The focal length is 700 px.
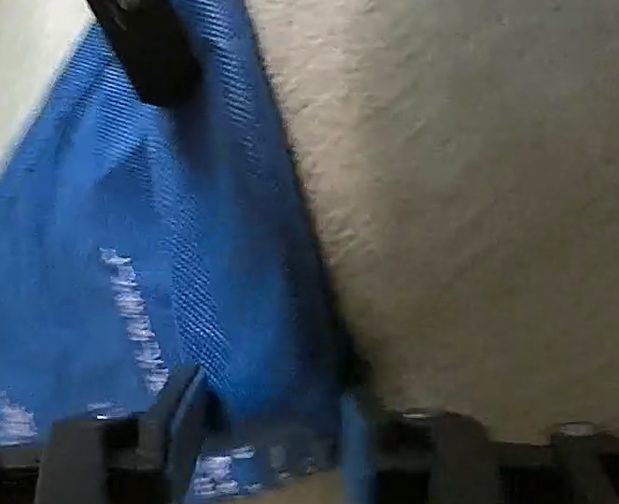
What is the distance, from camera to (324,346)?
0.16 m

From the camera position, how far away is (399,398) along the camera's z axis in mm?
148

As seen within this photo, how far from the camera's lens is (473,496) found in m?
0.08

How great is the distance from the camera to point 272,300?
0.525 ft

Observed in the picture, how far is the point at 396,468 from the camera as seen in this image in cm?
9.8

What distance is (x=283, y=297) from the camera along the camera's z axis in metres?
0.16

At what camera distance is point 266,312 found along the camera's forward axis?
0.16 metres

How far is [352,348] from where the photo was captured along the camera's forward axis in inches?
6.20

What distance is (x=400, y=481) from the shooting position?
98 millimetres
